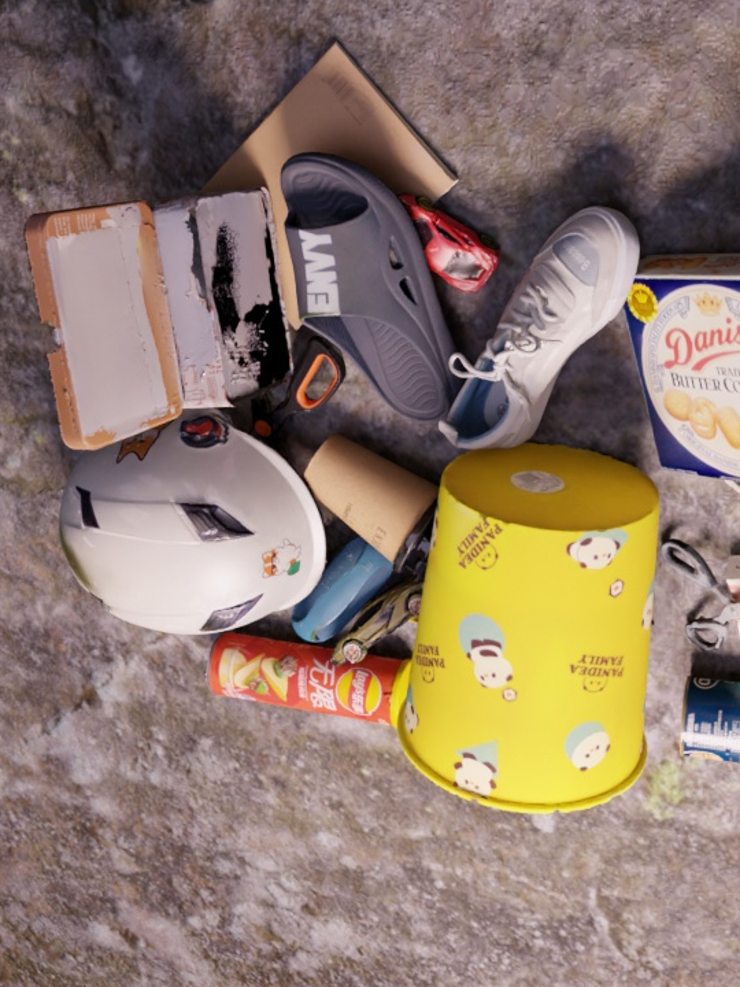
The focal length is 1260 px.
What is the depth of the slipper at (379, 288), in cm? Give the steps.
Edges: (323, 153), (406, 417)
Actual size across the line of sight ~ 23.2 cm
Size in the image = sqrt((406 - 323)**2 + (417 - 153)**2) = 277 px
Depth = focal length * actual size / size in the image = 1260 * 23.2 / 277 = 105.5 cm
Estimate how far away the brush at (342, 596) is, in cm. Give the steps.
Edges: (376, 549), (301, 639)
Actual size across the line of sight ~ 11.5 cm
Size in the image = sqrt((376 - 301)**2 + (639 - 549)**2) = 117 px
Depth = focal length * actual size / size in the image = 1260 * 11.5 / 117 = 123.8 cm
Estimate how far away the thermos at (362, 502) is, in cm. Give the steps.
Edges: (308, 461), (422, 530)
Actual size across the line of sight ~ 12.4 cm
Size in the image = sqrt((422 - 308)**2 + (530 - 461)**2) = 133 px
Depth = focal length * actual size / size in the image = 1260 * 12.4 / 133 = 117.5 cm
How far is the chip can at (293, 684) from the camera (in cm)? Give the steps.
Edges: (209, 660), (391, 691)
Actual size across the line of sight ~ 19.3 cm
Size in the image = sqrt((391 - 209)**2 + (691 - 660)**2) = 185 px
Depth = focal length * actual size / size in the image = 1260 * 19.3 / 185 = 131.4 cm
